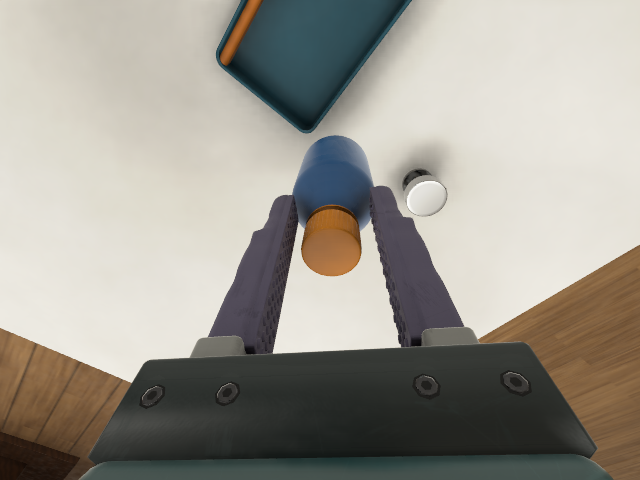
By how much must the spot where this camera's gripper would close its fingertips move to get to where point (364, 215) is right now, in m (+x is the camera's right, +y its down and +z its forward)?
(0.018, 0.006, 0.002)

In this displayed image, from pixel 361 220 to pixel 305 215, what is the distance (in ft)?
0.10

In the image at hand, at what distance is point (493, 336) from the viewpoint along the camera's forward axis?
1545 millimetres

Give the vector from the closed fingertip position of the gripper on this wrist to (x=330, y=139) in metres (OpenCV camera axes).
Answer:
(0.000, -0.052, 0.047)

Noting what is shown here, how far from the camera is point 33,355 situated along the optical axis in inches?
72.73

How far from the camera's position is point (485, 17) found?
24.3 cm

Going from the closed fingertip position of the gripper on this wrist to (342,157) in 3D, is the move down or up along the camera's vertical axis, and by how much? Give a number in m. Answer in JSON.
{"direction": "up", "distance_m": 0.029}

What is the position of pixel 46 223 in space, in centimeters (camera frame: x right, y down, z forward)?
(-33.8, -2.0, 37.3)

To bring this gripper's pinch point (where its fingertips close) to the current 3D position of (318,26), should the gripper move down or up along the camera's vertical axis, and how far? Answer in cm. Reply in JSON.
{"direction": "up", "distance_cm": 15.7}

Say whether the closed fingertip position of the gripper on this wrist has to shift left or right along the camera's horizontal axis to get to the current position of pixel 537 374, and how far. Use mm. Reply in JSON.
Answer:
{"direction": "right", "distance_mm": 31}

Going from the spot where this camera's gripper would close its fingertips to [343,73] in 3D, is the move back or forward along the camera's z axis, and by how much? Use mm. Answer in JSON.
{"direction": "forward", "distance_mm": 99}

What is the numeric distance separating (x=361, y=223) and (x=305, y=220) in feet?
0.10

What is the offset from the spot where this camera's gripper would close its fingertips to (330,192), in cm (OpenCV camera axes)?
(-0.2, -0.5, -0.8)

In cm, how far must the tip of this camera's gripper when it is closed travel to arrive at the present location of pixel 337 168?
2.0

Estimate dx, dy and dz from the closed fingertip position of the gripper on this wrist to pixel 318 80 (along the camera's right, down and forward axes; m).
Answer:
(-0.008, -0.123, 0.104)

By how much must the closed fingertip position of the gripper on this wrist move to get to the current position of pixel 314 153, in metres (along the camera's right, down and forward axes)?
(-0.011, -0.037, 0.030)

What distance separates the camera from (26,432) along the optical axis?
2.41 metres

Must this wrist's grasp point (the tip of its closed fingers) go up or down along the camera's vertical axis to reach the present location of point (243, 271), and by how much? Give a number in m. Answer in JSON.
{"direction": "down", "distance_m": 0.031}

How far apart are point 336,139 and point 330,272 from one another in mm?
111

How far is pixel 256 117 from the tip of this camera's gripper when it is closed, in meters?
0.17
